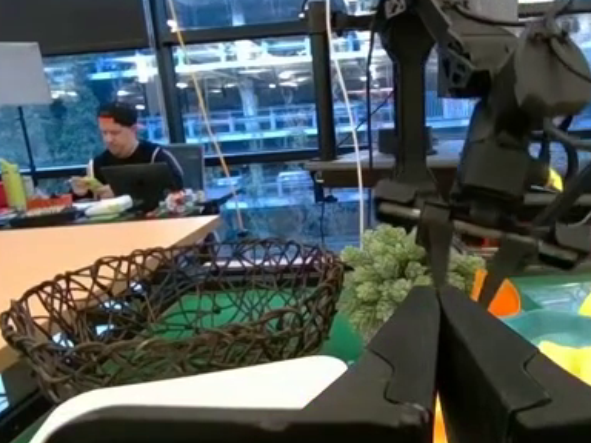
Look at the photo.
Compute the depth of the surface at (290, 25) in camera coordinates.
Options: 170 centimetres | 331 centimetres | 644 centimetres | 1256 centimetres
331 centimetres
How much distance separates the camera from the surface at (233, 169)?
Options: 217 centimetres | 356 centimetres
356 centimetres
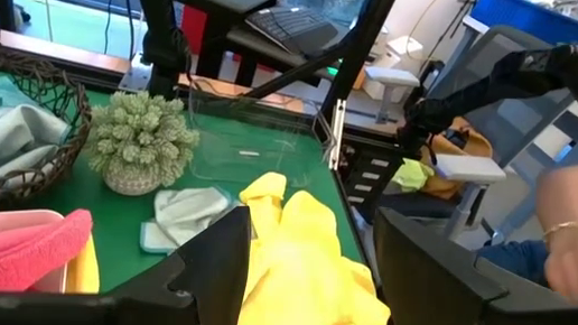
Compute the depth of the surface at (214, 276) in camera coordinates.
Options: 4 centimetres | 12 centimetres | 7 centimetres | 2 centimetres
7 centimetres
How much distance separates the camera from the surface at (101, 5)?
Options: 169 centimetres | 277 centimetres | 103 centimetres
277 centimetres
